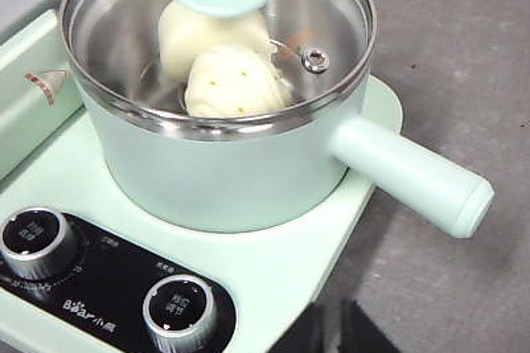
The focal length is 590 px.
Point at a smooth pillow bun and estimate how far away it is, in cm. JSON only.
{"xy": [189, 35], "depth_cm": 32.9}
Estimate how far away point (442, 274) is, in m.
0.390
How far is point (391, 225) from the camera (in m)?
0.410
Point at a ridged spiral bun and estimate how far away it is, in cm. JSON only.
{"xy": [237, 82], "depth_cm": 30.1}
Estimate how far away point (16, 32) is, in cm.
32.0
